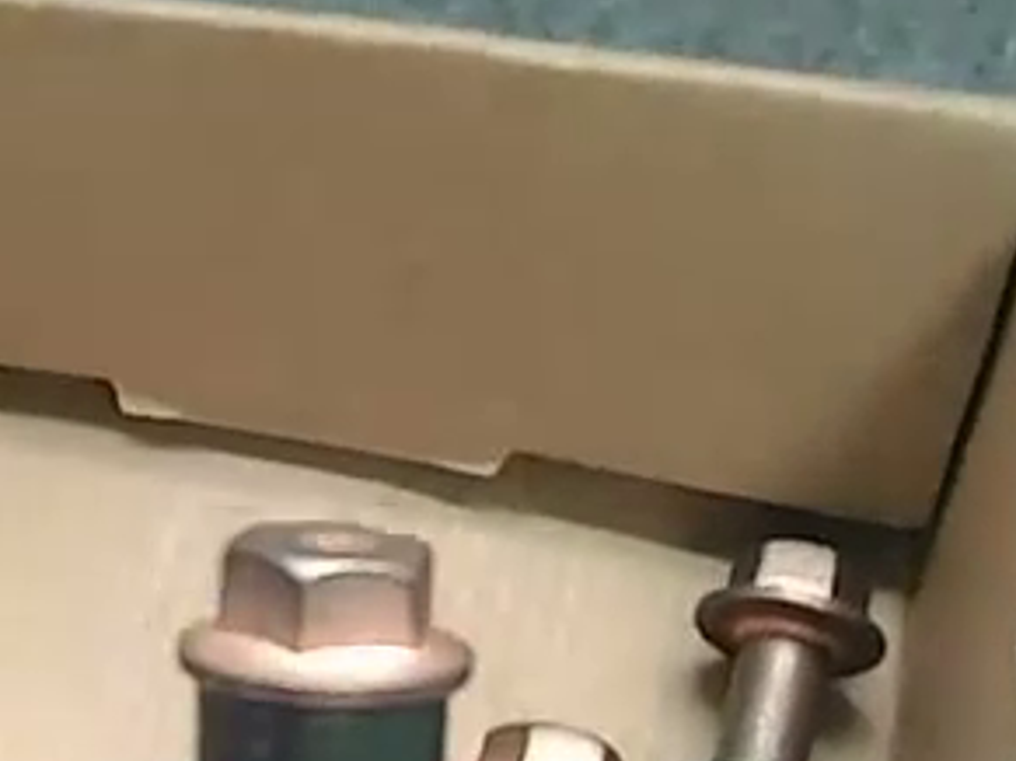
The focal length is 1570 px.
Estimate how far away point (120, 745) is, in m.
0.183
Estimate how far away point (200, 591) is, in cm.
19.1
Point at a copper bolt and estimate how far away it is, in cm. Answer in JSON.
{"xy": [794, 630], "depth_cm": 16.9}
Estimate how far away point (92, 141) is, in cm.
17.6
